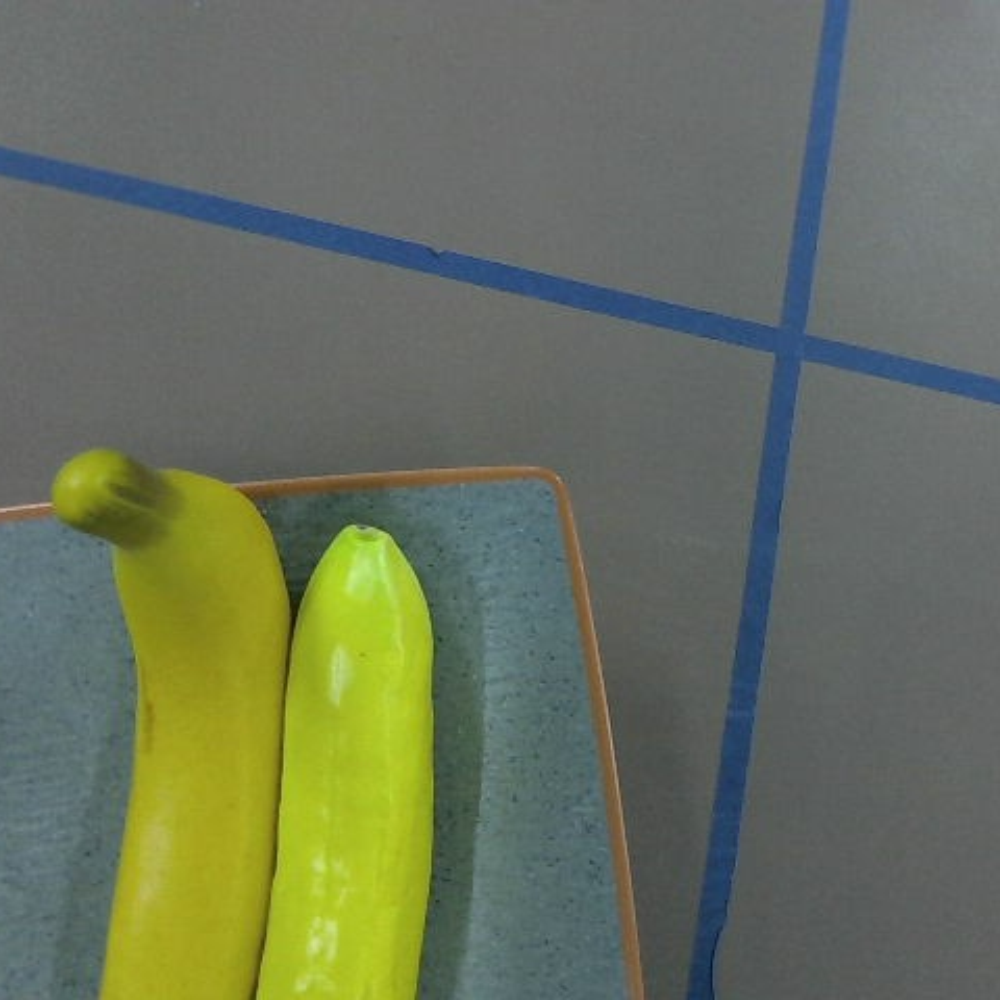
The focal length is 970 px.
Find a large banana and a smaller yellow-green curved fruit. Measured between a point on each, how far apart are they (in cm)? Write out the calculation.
Large banana: at (201, 584), depth ≈ 22.8 cm
Smaller yellow-green curved fruit: at (359, 730), depth ≈ 24.4 cm
Gap across the image ≈ 5.1 cm
Depth gap = 24.4 − 22.8 = 1.6 cm
Distance = √(gap across the image² + depth gap²) = √(5.1² + 1.6²) = 5.3 cm
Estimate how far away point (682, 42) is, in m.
0.38
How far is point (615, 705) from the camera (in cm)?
32.7
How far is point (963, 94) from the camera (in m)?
0.39
